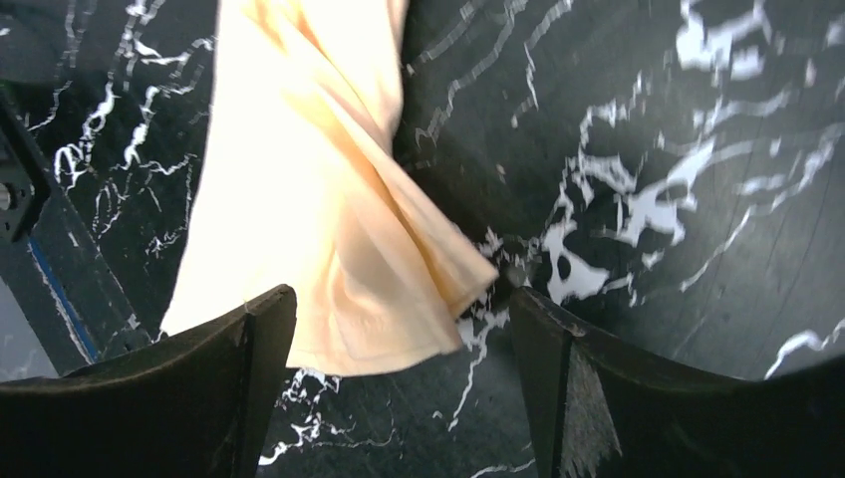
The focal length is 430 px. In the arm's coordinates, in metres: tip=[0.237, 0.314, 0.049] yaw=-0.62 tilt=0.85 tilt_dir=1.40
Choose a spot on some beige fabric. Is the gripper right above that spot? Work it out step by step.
Beige fabric: pixel (315, 219)
Going straight down, the gripper lands at: (425, 283)
Gap right in the picture: about -0.054 m
Gap up in the picture: about 0.023 m
Picture right, in the arm's axes = (cos(yaw), sin(yaw)) = (cos(-0.62), sin(-0.62)) = (0.814, -0.581)
Picture up, in the arm's axes = (-sin(yaw), cos(yaw)) = (0.581, 0.814)
Move = gap right * picture right + gap up * picture up = -0.054 * (0.814, -0.581) + 0.023 * (0.581, 0.814) = (-0.031, 0.050) m
Target = tip + move = (0.237, 0.314) + (-0.031, 0.050) = (0.206, 0.364) m
Length of the move = sqrt((-0.031)^2 + 0.050^2) = 0.059 m
Lined up (within 0.02 m)? 0.059 >= 0.02, so no
